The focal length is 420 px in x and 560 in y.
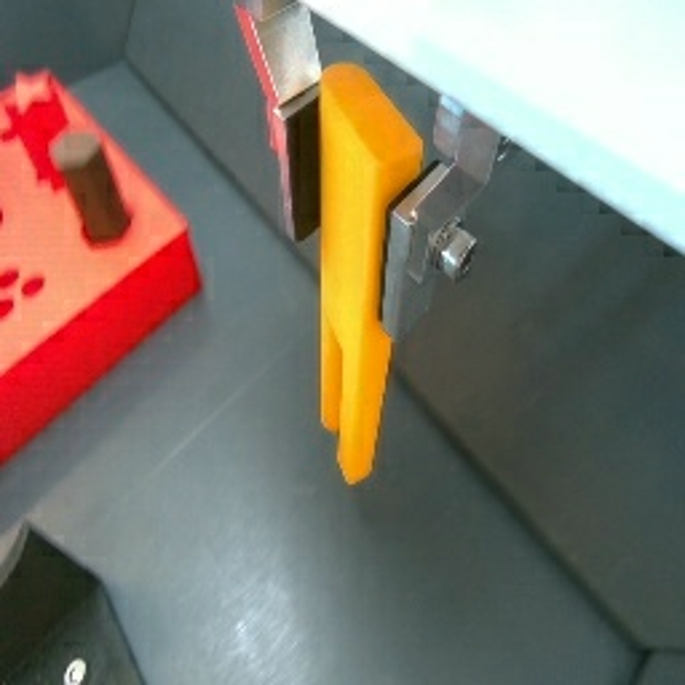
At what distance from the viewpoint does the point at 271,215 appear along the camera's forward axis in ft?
1.202

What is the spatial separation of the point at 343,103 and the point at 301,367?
0.674ft

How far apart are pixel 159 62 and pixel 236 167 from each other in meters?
0.165

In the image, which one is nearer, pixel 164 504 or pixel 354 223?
pixel 354 223

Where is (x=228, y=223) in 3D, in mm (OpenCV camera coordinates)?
(-96, -81, 378)

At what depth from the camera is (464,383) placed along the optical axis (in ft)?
0.892

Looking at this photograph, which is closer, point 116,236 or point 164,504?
point 164,504

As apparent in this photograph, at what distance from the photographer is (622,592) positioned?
0.735ft

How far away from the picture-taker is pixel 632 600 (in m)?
0.221

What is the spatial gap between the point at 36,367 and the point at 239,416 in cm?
12.9

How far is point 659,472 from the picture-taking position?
0.214 metres

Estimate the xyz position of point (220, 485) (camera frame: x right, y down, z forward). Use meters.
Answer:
(-0.073, 0.069, 0.268)

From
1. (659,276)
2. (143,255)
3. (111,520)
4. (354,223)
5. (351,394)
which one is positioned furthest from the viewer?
(143,255)

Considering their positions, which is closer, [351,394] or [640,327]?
[351,394]

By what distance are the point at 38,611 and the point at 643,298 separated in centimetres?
33.1

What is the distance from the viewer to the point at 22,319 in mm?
263

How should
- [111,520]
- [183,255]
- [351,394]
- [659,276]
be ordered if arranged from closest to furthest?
[351,394]
[659,276]
[111,520]
[183,255]

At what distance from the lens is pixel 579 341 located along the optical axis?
234mm

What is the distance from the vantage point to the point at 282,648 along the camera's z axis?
0.227 m

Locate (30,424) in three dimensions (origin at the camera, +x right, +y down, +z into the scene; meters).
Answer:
(-0.203, 0.041, 0.276)

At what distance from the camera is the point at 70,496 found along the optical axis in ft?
0.865

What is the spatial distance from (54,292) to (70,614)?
15.0 centimetres

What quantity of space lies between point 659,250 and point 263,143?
0.973ft
